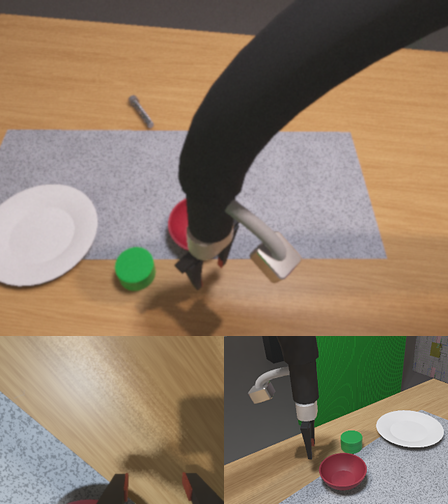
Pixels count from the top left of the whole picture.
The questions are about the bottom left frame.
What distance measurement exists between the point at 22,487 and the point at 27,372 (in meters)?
0.091

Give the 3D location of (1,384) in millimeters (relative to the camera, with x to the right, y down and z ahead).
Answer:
(-77, -24, 174)

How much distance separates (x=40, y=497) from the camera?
0.629 ft

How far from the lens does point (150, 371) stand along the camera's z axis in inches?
6.38

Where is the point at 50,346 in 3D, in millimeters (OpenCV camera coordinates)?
(-41, -49, 165)

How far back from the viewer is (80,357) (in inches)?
6.47

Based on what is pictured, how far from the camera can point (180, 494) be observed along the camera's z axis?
181 millimetres

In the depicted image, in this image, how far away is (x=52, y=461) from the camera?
0.602 ft

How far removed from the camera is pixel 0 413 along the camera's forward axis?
0.585 feet

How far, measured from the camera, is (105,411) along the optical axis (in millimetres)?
171

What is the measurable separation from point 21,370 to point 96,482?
9.8 cm

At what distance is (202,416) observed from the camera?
16.5 cm

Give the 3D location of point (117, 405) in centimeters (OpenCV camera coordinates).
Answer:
(0.4, -1.1, 16.9)

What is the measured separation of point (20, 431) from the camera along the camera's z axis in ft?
0.591
